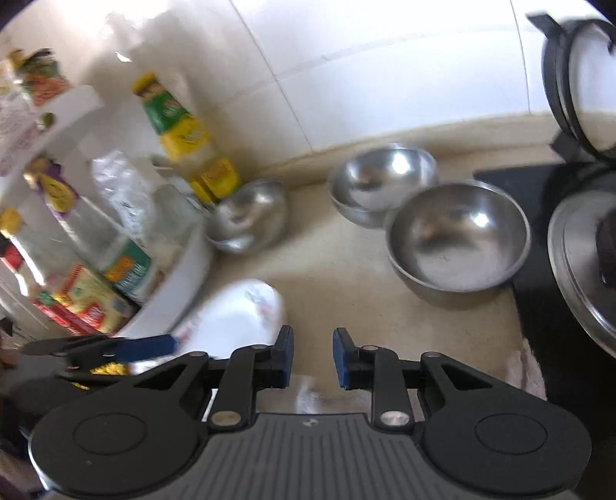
the white round rack near (180, 277)/the black stove near (539, 269) farther from lens: The white round rack.
farther from viewpoint the point at (228, 381) vs the point at (145, 129): The point at (145, 129).
depth order the point at (415, 207) vs the point at (135, 327) - farther: The point at (135, 327).
the point at (158, 163) or the point at (233, 85) farther away: The point at (158, 163).
distance from camera to the point at (410, 106): 32.3 centimeters.
